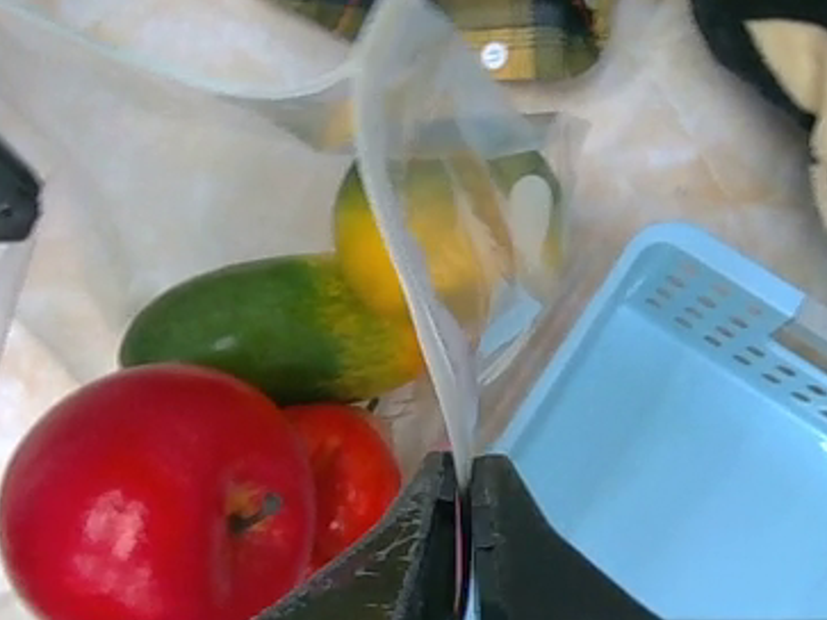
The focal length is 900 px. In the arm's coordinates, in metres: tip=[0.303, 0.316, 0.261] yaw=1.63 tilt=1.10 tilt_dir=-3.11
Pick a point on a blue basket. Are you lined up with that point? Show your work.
Blue basket: pixel (746, 459)
Where the gripper would land if it went straight down: (446, 515)
Error right in the picture ≈ 0.132 m
Error up in the picture ≈ 0.024 m
Picture right, in the arm's axes = (cos(yaw), sin(yaw)) = (cos(1.63), sin(1.63)) = (-0.059, 0.998)
Picture up, in the arm's axes = (-sin(yaw), cos(yaw)) = (-0.998, -0.059)
Move = error right × picture right + error up × picture up = 0.132 × (-0.059, 0.998) + 0.024 × (-0.998, -0.059) = (-0.032, 0.130) m
Target = tip + move = (0.303, 0.316) + (-0.032, 0.130) = (0.271, 0.446) m
Distance to move = √((-0.032)² + 0.130²) = 0.134 m
Lined up (within 0.02 m)? 0.134 ≥ 0.02, so no
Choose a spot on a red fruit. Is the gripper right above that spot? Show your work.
Red fruit: pixel (158, 491)
Where the gripper would land if it went straight down: (446, 515)
Error right in the picture ≈ -0.070 m
Error up in the picture ≈ -0.002 m
Picture right, in the arm's axes = (cos(yaw), sin(yaw)) = (cos(1.63), sin(1.63)) = (-0.059, 0.998)
Picture up, in the arm's axes = (-sin(yaw), cos(yaw)) = (-0.998, -0.059)
Move = error right × picture right + error up × picture up = -0.070 × (-0.059, 0.998) + (-0.002) × (-0.998, -0.059) = (0.006, -0.070) m
Target = tip + move = (0.303, 0.316) + (0.006, -0.070) = (0.309, 0.246) m
Distance to move = √(0.006² + (-0.070)²) = 0.070 m
Lined up (within 0.02 m)? 0.070 ≥ 0.02, so no
